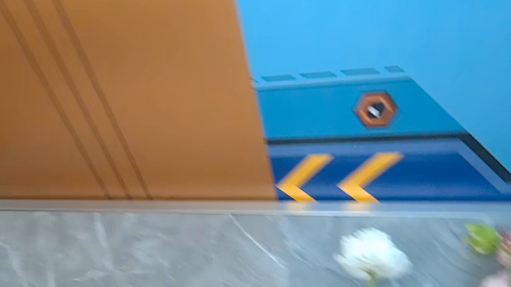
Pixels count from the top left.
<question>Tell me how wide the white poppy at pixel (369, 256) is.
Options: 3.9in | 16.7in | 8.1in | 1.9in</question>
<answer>1.9in</answer>
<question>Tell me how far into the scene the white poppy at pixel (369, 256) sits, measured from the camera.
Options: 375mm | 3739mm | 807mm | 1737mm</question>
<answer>375mm</answer>
